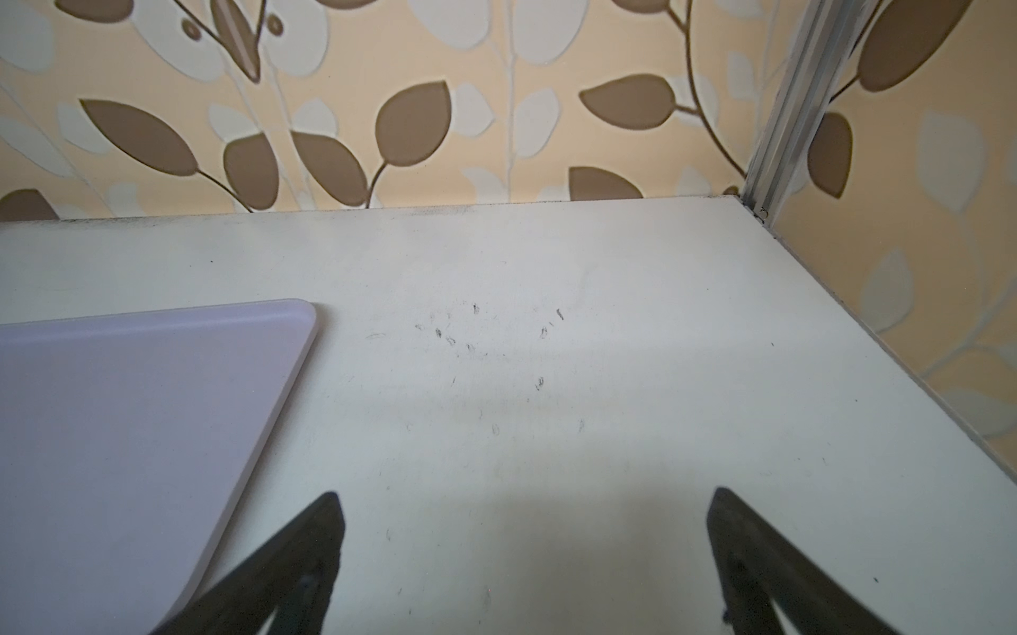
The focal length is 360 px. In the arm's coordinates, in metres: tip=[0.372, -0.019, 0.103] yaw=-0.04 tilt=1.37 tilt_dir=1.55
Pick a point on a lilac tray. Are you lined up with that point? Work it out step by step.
Lilac tray: at (143, 400)
Where the gripper would land if it went straight down: (529, 619)
Error right in the picture ≈ -0.263 m
Error up in the picture ≈ 0.110 m
Picture right, in the arm's axes = (cos(yaw), sin(yaw)) = (cos(-0.04), sin(-0.04)) = (0.999, -0.040)
Picture up, in the arm's axes = (-sin(yaw), cos(yaw)) = (0.040, 0.999)
Move = error right × picture right + error up × picture up = -0.263 × (0.999, -0.040) + 0.110 × (0.040, 0.999) = (-0.258, 0.120) m
New position = tip + move = (0.372, -0.019) + (-0.258, 0.120) = (0.114, 0.101) m
Length of the move = √((-0.258)² + 0.120²) = 0.285 m
Lined up (within 0.02 m)? 0.285 ≥ 0.02, so no
